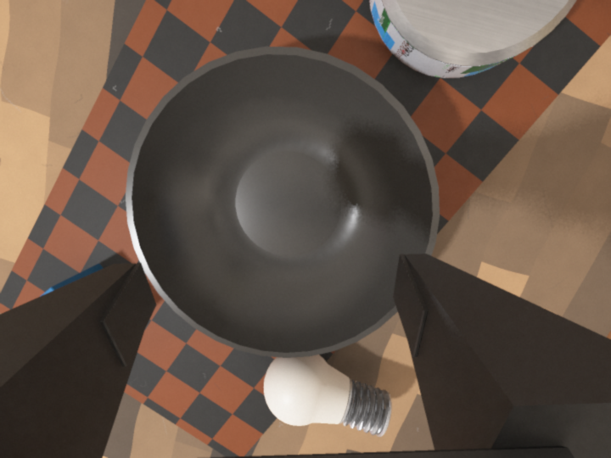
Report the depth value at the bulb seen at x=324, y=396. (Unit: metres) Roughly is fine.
That's 0.19 m.
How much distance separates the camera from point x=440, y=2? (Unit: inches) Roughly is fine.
Looks like 5 in.
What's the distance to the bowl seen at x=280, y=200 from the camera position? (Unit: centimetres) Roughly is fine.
Depth: 19 cm.
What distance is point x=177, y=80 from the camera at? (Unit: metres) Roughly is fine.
Approximately 0.18 m.
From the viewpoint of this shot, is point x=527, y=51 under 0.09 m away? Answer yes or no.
no
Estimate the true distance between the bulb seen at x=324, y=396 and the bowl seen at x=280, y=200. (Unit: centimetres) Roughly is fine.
Estimated: 11 cm.
